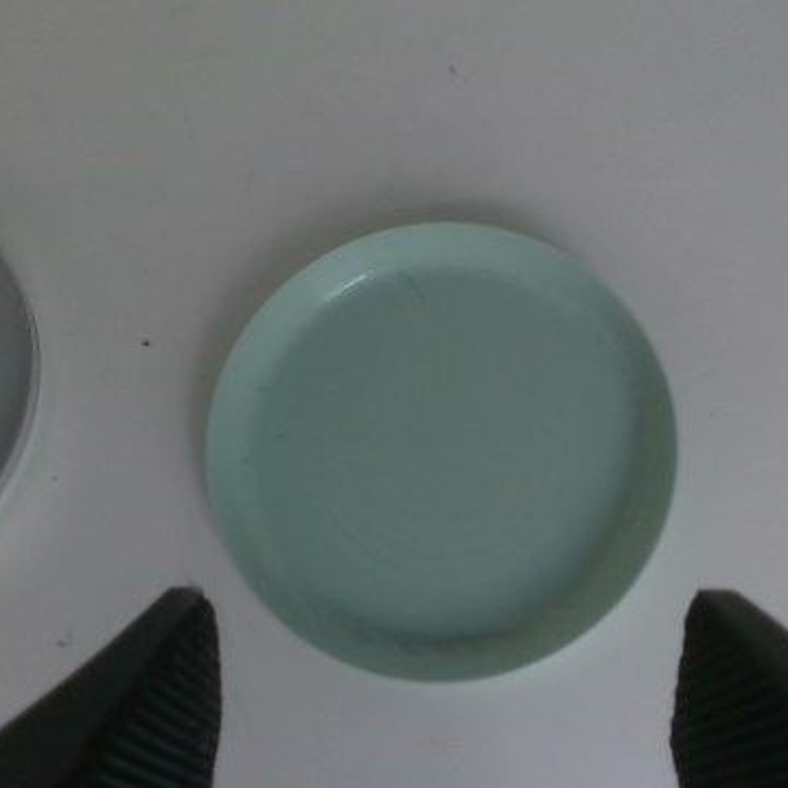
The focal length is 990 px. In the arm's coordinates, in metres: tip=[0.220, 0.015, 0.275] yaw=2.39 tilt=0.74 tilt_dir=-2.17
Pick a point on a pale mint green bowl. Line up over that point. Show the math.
Pale mint green bowl: at (441, 447)
Spot straight below the gripper: (507, 753)
Gap right in the picture ~ -0.022 m
Gap up in the picture ~ 0.114 m
Picture right, in the arm's axes = (cos(yaw), sin(yaw)) = (cos(2.39), sin(2.39)) = (-0.731, 0.683)
Picture up, in the arm's axes = (-sin(yaw), cos(yaw)) = (-0.683, -0.731)
Move = gap right * picture right + gap up * picture up = -0.022 * (-0.731, 0.683) + 0.114 * (-0.683, -0.731) = (-0.062, -0.098) m
Target = tip + move = (0.220, 0.015) + (-0.062, -0.098) = (0.158, -0.083) m
Distance to move = sqrt((-0.062)**2 + (-0.098)**2) = 0.116 m
Lined up before moving (within 0.02 m)? 0.116 >= 0.02, so no
